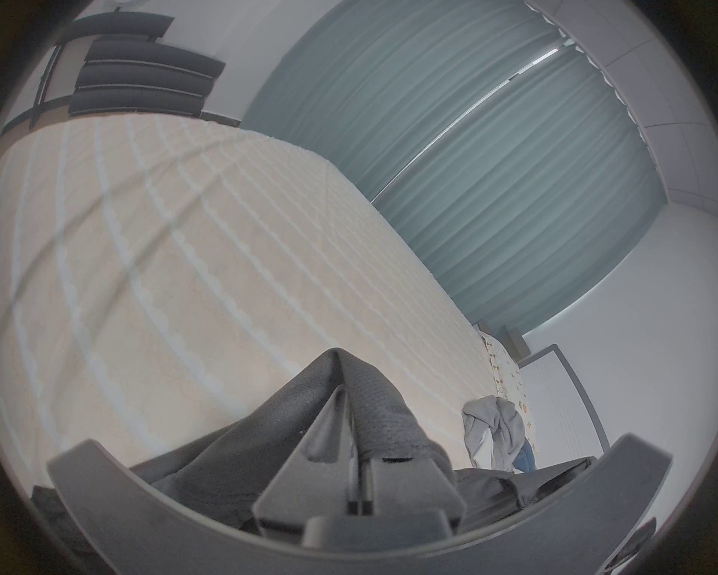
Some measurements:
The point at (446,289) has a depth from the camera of 147 centimeters.
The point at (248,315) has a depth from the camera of 22 centimeters.
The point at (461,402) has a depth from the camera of 47 centimeters.
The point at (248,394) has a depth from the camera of 16 centimeters.
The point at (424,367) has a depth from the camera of 44 centimeters.
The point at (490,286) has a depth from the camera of 135 centimeters.
